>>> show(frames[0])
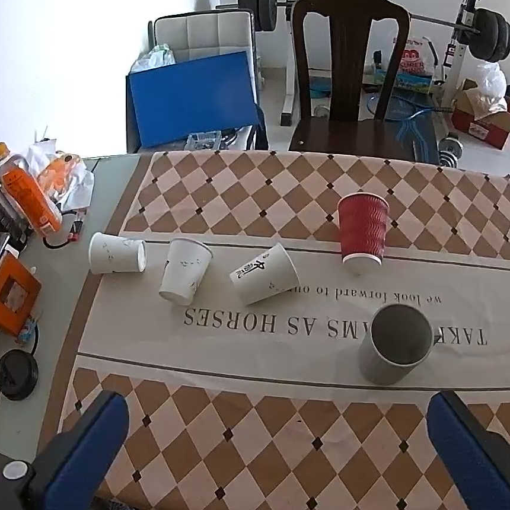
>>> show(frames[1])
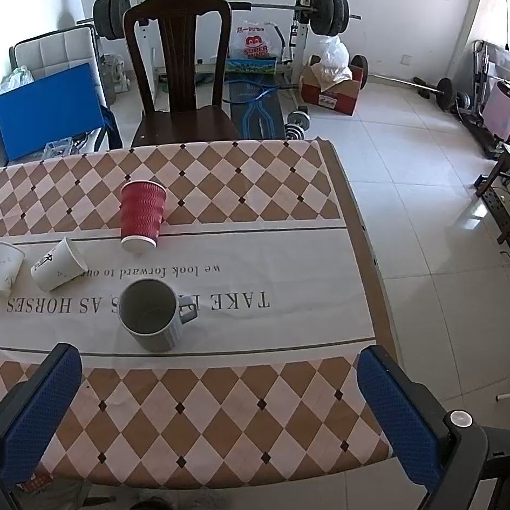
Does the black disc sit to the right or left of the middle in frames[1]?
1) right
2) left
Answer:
1
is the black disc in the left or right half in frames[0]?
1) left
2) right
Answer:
1
